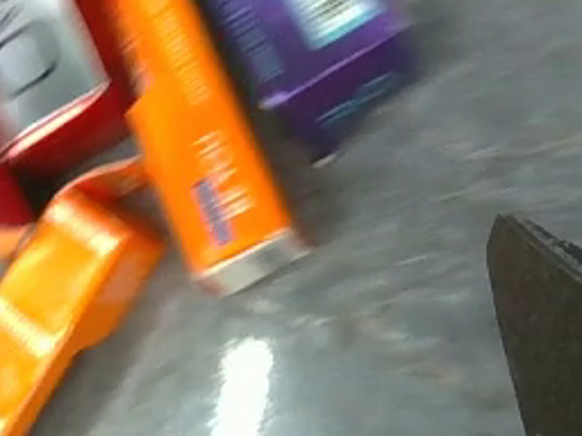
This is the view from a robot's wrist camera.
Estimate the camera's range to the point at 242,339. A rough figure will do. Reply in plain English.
The point at 242,339 sits about 0.31 m away.
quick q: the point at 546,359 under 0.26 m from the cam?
yes
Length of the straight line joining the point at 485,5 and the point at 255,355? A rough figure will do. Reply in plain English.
I'd say 0.14 m.
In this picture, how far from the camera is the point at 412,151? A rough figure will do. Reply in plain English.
Its depth is about 0.30 m.
